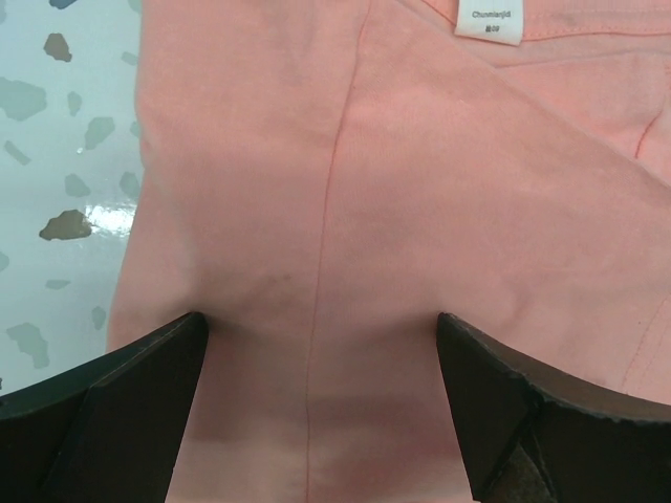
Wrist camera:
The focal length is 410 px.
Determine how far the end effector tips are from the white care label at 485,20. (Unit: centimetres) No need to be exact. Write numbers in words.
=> thirteen centimetres
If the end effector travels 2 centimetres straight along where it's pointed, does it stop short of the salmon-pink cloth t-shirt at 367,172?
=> yep
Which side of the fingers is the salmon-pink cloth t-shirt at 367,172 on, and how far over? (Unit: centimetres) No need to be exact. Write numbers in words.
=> two centimetres to the right
